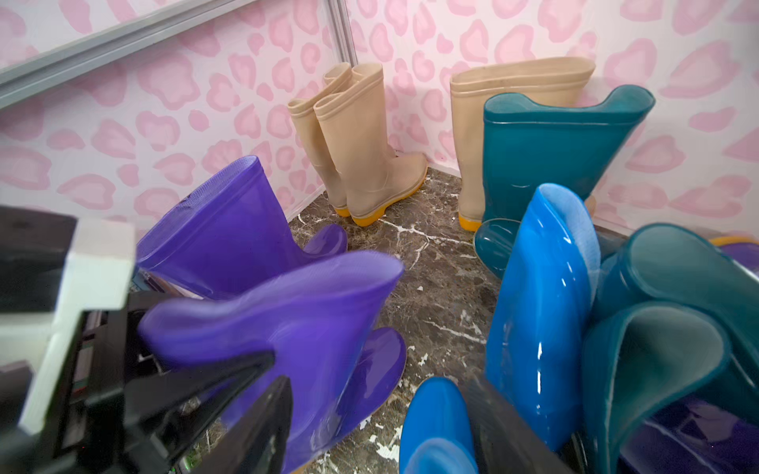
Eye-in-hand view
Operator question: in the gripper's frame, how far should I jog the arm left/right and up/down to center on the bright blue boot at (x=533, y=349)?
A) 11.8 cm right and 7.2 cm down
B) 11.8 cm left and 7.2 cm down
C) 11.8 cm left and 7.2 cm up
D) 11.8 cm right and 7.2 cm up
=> A
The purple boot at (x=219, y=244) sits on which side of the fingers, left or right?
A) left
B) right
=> A
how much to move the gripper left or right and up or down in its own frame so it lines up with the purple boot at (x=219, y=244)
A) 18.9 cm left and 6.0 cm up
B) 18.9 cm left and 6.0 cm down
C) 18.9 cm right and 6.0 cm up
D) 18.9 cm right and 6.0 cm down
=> B
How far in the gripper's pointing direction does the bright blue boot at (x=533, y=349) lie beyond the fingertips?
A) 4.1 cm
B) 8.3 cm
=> B
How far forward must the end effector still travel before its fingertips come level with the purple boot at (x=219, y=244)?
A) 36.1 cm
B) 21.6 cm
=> B
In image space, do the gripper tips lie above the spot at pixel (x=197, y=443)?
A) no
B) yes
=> B
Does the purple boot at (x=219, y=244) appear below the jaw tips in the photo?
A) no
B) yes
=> A
